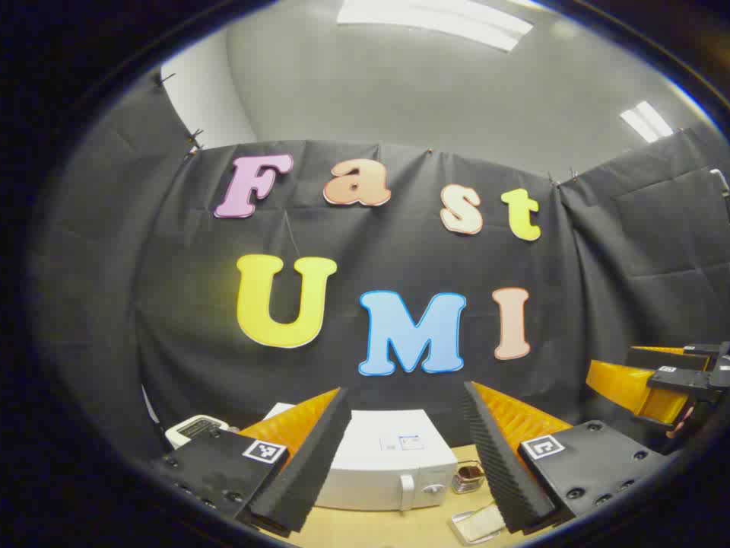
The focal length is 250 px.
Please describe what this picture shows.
A fisheye view shows black-and-orange gripper fingers in front of a white box-shaped appliance on a table, with colourful letters attached to a black fabric backdrop.

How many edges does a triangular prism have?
A triangular prism has nine edges.

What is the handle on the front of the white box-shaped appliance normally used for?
It is normally used for pulling the door open.

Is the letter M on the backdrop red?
No, the letter M is blue.

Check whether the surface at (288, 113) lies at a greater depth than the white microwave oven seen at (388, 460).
Yes.

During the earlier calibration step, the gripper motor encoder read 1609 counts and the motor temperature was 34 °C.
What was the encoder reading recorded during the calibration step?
1609 counts

